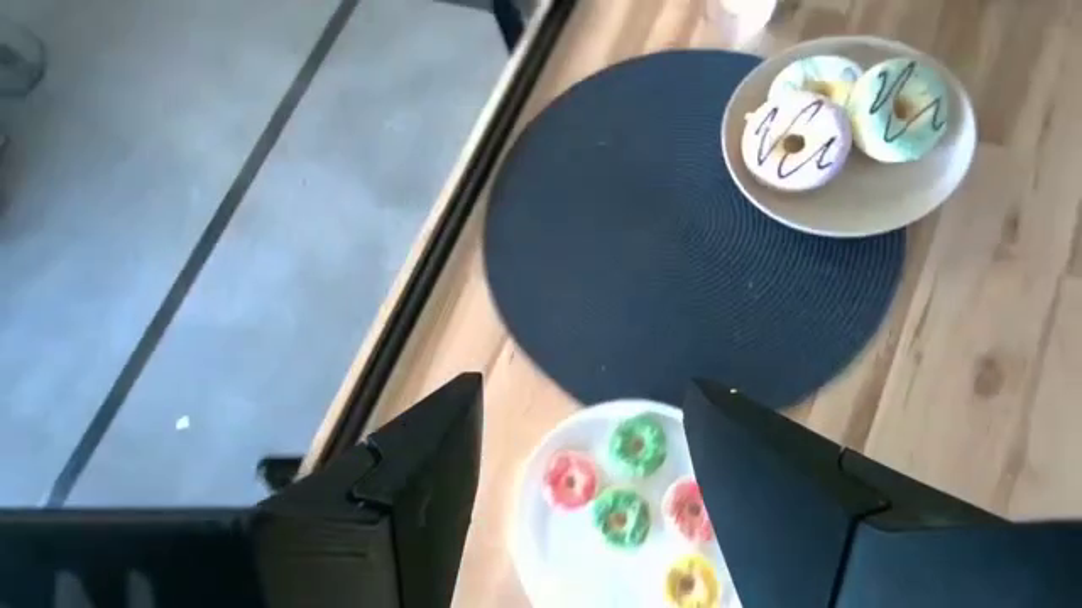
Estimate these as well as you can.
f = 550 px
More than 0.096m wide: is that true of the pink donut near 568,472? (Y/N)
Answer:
N
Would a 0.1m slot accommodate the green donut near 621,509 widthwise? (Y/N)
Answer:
Y
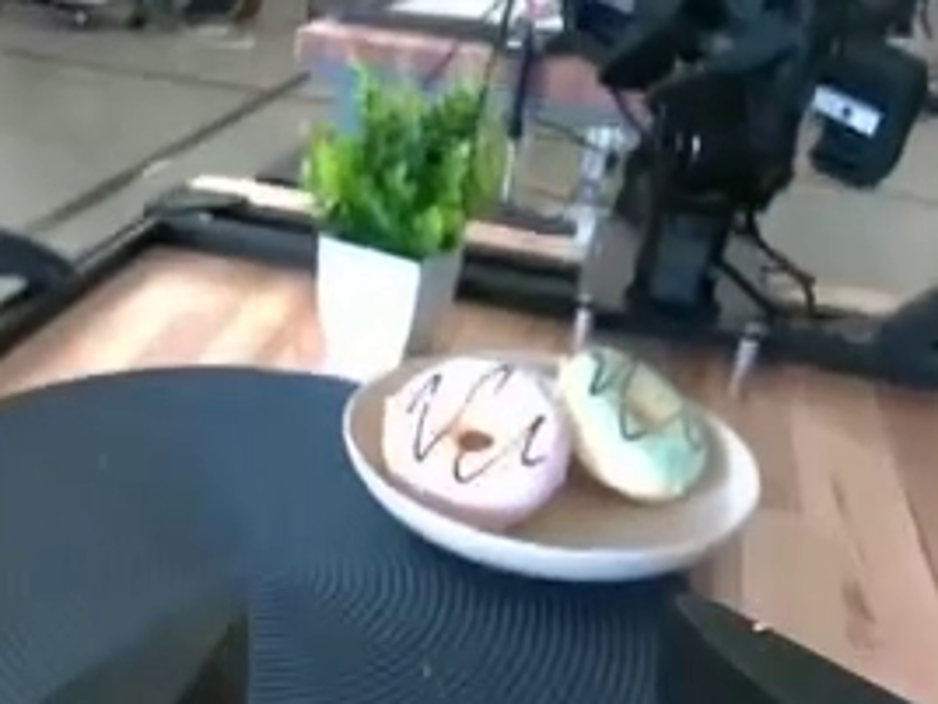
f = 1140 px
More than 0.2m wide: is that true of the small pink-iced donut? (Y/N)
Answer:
N
